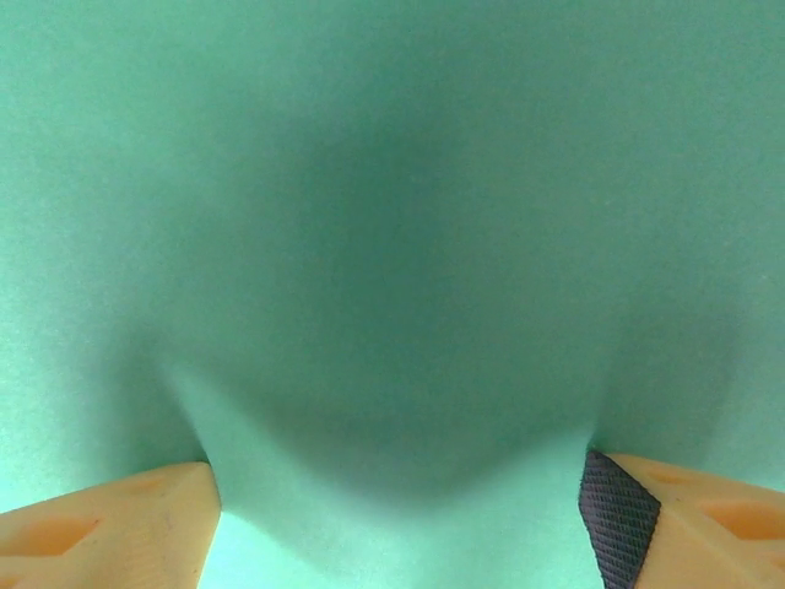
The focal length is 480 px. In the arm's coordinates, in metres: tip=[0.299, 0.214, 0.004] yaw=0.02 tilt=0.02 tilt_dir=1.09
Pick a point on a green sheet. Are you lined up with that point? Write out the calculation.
Green sheet: pixel (369, 257)
Going straight down, the gripper lands at: (402, 476)
Offset right in the image ≈ -0.005 m
Offset up in the image ≈ 0.047 m
Image right, in the arm's axes = (cos(yaw), sin(yaw)) = (cos(0.02), sin(0.02)) = (1.000, 0.020)
Image up, in the arm's axes = (-sin(yaw), cos(yaw)) = (-0.020, 1.000)
Move = offset right × image right + offset up × image up = -0.005 × (1.000, 0.020) + 0.047 × (-0.020, 1.000) = (-0.006, 0.047) m
Goal = tip + move = (0.299, 0.214) + (-0.006, 0.047) = (0.293, 0.261) m
Distance to move = √((-0.006)² + 0.047²) = 0.047 m
Lined up (within 0.02 m)? 0.047 ≥ 0.02, so no
